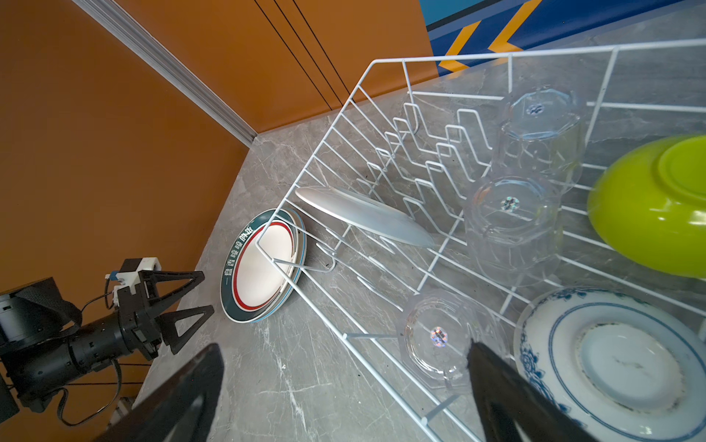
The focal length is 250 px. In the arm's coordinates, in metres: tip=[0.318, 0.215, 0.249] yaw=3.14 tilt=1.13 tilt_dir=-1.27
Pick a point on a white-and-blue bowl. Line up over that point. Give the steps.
White-and-blue bowl: pixel (611, 364)
Spot straight below the gripper: (432, 369)
Offset right in the image ≈ 0.107 m
Offset up in the image ≈ 0.001 m
Image right, in the arm's axes = (cos(yaw), sin(yaw)) = (cos(3.14), sin(3.14)) = (-1.000, 0.002)
Image up, in the arm's axes = (-sin(yaw), cos(yaw)) = (-0.002, -1.000)
Move = offset right × image right + offset up × image up = 0.107 × (-1.000, 0.002) + 0.001 × (-0.002, -1.000) = (-0.107, -0.001) m
Target = tip + move = (0.318, 0.215) + (-0.107, -0.001) = (0.211, 0.214) m
Distance to move = √((-0.107)² + (-0.001)²) = 0.107 m
Lined up before moving (within 0.02 m)? 0.107 ≥ 0.02, so no
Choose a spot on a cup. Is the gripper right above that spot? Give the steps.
Cup: pixel (439, 336)
Spot straight below the gripper: (432, 369)
Offset right in the image ≈ 0.010 m
Offset up in the image ≈ 0.021 m
Image right, in the arm's axes = (cos(yaw), sin(yaw)) = (cos(3.14), sin(3.14)) = (-1.000, 0.002)
Image up, in the arm's axes = (-sin(yaw), cos(yaw)) = (-0.002, -1.000)
Move = offset right × image right + offset up × image up = 0.010 × (-1.000, 0.002) + 0.021 × (-0.002, -1.000) = (-0.010, -0.021) m
Target = tip + move = (0.318, 0.215) + (-0.010, -0.021) = (0.308, 0.194) m
Distance to move = √((-0.010)² + (-0.021)²) = 0.023 m
Lined up (within 0.02 m)? 0.023 ≥ 0.02, so no
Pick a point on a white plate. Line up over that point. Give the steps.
White plate: pixel (363, 216)
Spot straight below the gripper: (432, 369)
Offset right in the image ≈ -0.027 m
Offset up in the image ≈ 0.112 m
Image right, in the arm's axes = (cos(yaw), sin(yaw)) = (cos(3.14), sin(3.14)) = (-1.000, 0.002)
Image up, in the arm's axes = (-sin(yaw), cos(yaw)) = (-0.002, -1.000)
Move = offset right × image right + offset up × image up = -0.027 × (-1.000, 0.002) + 0.112 × (-0.002, -1.000) = (0.027, -0.112) m
Target = tip + move = (0.318, 0.215) + (0.027, -0.112) = (0.345, 0.103) m
Distance to move = √(0.027² + (-0.112)²) = 0.115 m
Lined up before moving (within 0.02 m)? 0.115 ≥ 0.02, so no
